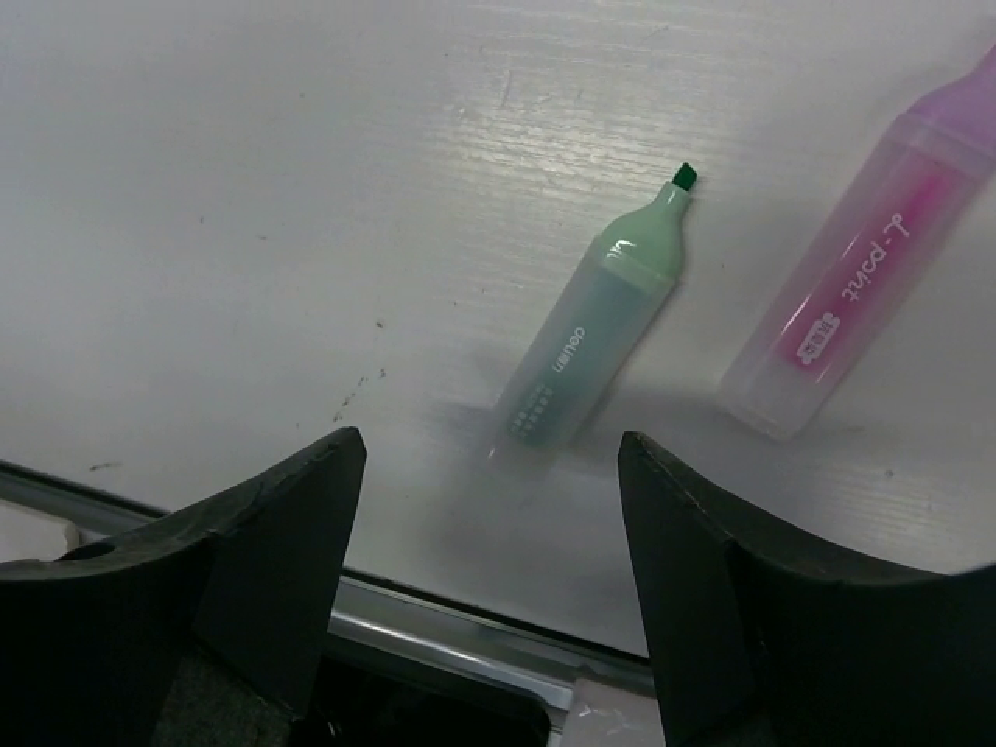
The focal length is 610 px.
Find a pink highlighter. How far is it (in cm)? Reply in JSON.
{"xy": [931, 162], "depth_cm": 13.5}
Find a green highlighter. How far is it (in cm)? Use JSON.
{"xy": [627, 273], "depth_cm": 16.1}
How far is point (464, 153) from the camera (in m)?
0.171
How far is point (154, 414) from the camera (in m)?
0.224
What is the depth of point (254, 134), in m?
0.188
